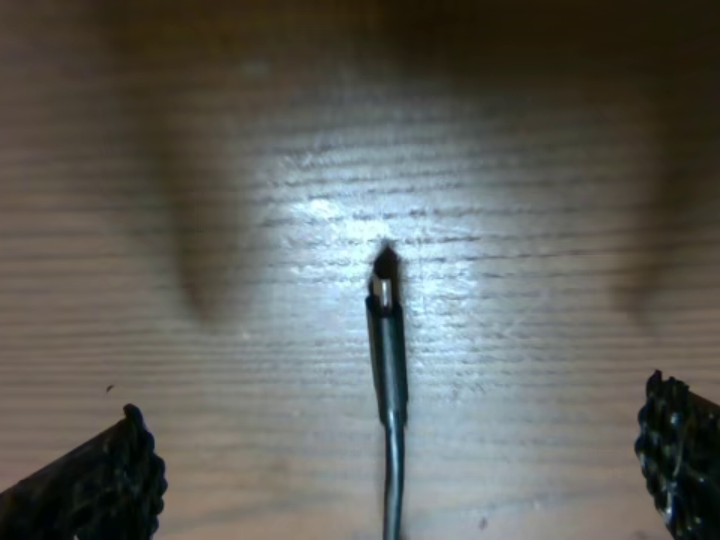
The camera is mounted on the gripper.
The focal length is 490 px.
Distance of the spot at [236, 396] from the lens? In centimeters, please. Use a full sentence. Seen from the camera, the spot at [236, 396] lies at a depth of 12.4 cm.
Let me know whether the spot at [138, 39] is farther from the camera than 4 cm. yes
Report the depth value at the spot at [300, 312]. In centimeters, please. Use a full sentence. The distance between the lens and the spot at [300, 312] is 10.7 cm.
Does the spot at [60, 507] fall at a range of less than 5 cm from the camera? no
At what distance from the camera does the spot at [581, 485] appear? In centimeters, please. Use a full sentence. The spot at [581, 485] has a depth from the camera of 13.6 cm.
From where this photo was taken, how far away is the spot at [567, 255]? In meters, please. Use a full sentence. Seen from the camera, the spot at [567, 255] lies at a depth of 0.094 m.
